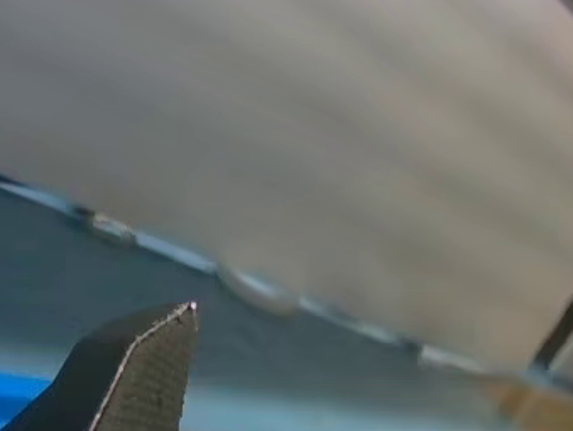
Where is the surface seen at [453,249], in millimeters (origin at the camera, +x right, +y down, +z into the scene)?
(211, 44, 826)

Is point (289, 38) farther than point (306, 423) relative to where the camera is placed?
Yes

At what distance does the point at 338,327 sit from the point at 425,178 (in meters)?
0.195

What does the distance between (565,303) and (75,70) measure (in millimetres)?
757

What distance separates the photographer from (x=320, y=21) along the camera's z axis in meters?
0.617

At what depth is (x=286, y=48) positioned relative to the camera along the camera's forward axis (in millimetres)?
618

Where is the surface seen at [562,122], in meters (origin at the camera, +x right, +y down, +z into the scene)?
(0.334, -0.112, 0.788)

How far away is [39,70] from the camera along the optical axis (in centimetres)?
54.0

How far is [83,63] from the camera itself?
55.0 centimetres

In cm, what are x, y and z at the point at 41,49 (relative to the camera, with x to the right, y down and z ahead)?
(-18.8, -12.7, 53.2)

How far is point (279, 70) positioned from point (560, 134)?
1.263ft

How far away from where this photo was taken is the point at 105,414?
72 millimetres

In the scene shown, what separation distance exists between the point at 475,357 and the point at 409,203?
0.293m

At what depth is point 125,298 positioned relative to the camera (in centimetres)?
52.8

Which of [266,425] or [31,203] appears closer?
[266,425]

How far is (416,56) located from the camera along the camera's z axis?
672 mm

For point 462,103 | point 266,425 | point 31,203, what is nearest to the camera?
point 266,425

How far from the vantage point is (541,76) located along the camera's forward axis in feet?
2.432

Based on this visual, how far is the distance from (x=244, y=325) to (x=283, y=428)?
0.472ft

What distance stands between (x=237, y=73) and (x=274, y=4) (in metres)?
0.069

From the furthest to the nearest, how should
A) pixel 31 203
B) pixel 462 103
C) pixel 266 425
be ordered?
pixel 462 103, pixel 31 203, pixel 266 425

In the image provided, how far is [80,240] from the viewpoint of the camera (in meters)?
0.578
